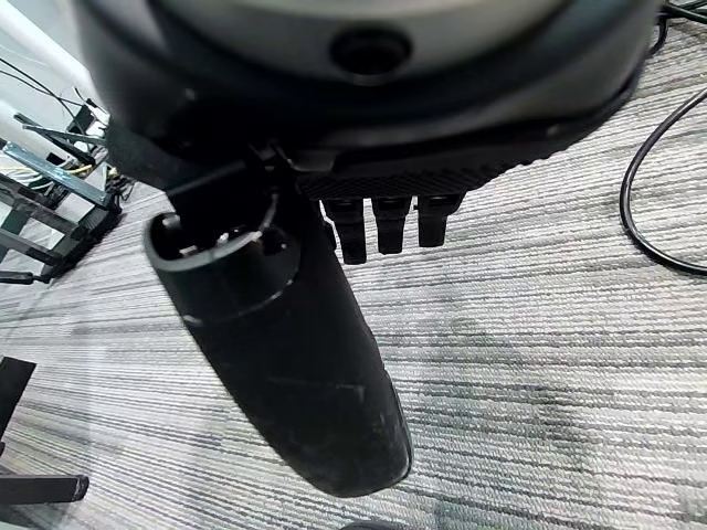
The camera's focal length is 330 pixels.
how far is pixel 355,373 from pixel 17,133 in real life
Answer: Looks like 1.415 metres.
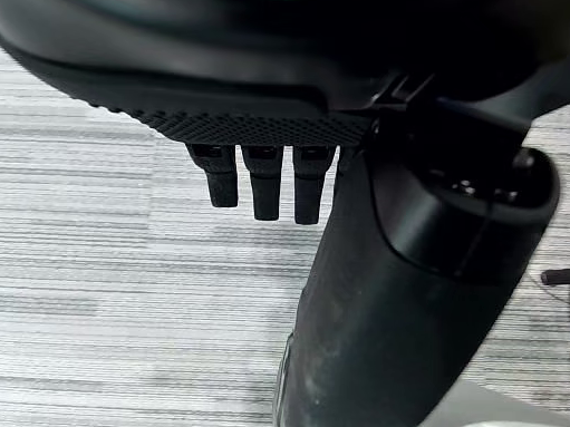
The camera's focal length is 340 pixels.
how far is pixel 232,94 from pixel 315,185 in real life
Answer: Looks like 0.108 metres.
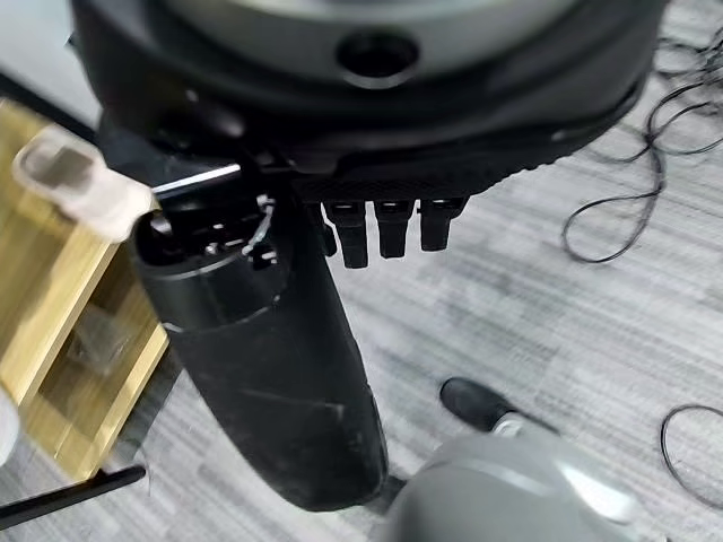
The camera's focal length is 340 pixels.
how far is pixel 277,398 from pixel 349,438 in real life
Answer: Looks like 0.024 metres.
